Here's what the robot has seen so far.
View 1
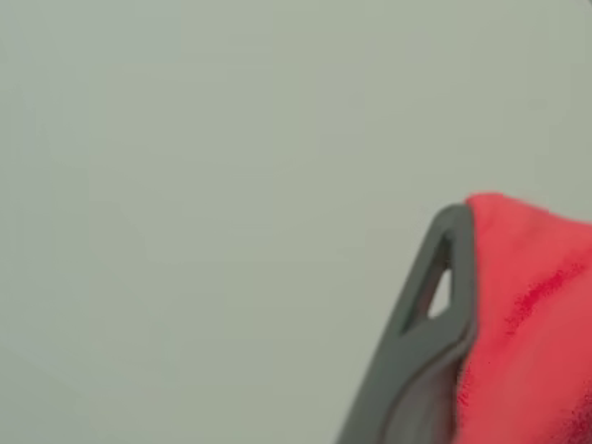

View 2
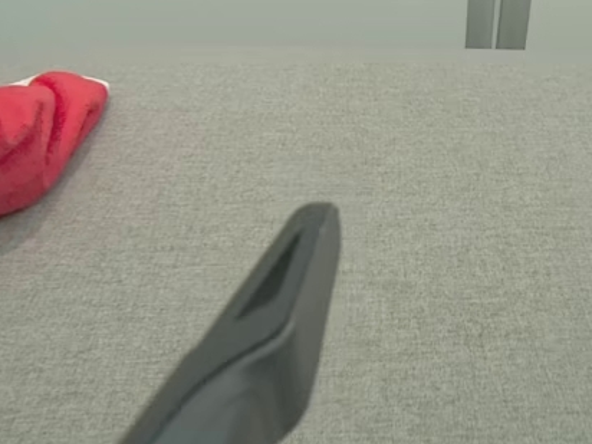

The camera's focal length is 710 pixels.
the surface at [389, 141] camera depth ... 38.8 cm.
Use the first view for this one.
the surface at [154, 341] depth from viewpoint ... 65.5 cm.
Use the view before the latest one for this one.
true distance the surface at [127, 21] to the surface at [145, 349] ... 27.9 cm.
